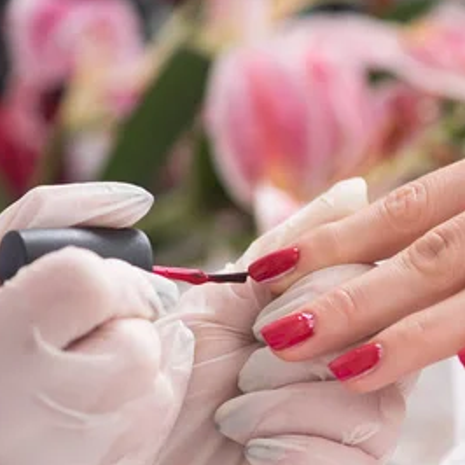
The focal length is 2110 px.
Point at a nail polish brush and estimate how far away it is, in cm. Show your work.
Pixel: (98, 245)
Opposite edges: (2, 242), (249, 275)
Size in the image = √((249 - 2)² + (275 - 242)²) = 249 px
Actual size ≈ 6.4 cm
Depth = focal length · actual size / size in the image = 2110 · 6.4 / 249 = 54.2 cm
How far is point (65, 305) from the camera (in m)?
0.517
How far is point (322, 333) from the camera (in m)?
0.567
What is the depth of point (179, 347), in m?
0.560
